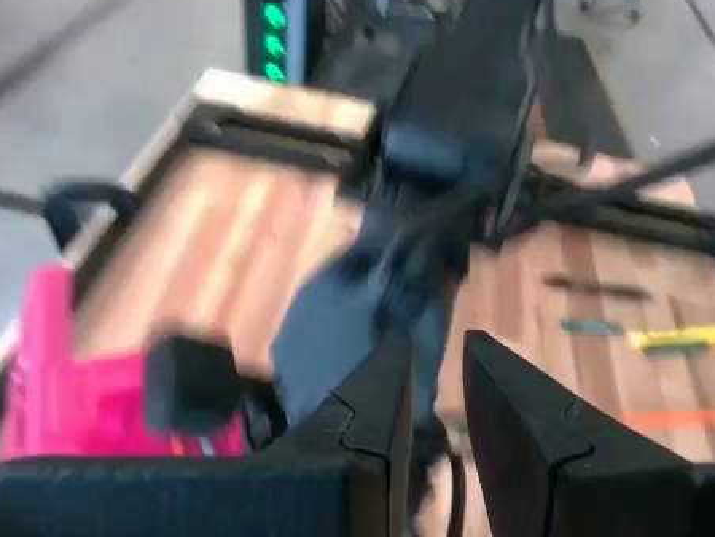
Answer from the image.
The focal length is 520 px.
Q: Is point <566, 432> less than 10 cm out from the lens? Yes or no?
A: Yes.
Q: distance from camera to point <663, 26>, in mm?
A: Roughly 3468 mm from the viewpoint.
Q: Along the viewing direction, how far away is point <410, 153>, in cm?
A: 23.6 cm or so.
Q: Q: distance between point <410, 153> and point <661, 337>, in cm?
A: Approximately 47.5 cm.
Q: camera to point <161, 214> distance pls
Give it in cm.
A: The camera is 60.7 cm from point <161, 214>.
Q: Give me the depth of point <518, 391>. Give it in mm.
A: I'd say 75 mm.
